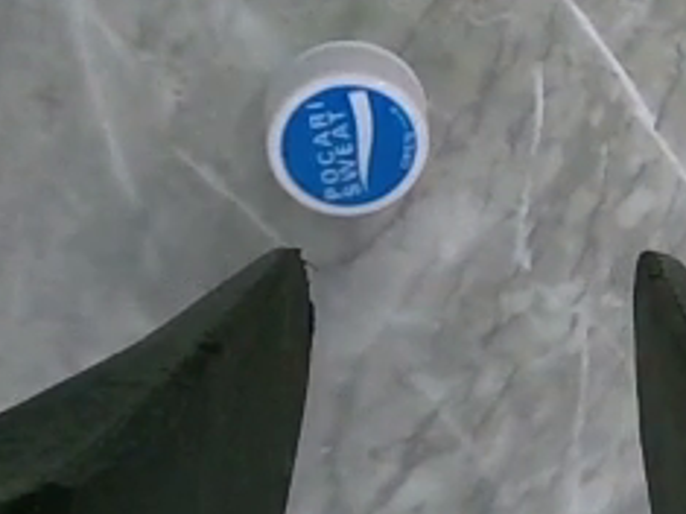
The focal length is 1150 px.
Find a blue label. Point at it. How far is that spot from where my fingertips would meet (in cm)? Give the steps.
Where the fingertips would meet: pixel (465, 279), depth: about 14.9 cm
Blue label: pixel (351, 141), depth: about 20.8 cm
Forward = object depth - fingertip depth = 20.8 - 14.9 = 5.9 cm
Right of the fingertips: about -2.3 cm
Down from the fingertips: about -1.8 cm
Distance = sqrt(forward^2 + right^2 + down^2) = sqrt(5.9^2 + (-2.3)^2 + (-1.8)^2) = 6.6 cm
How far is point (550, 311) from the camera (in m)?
0.25
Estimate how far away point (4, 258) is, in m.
0.23
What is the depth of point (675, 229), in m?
0.24
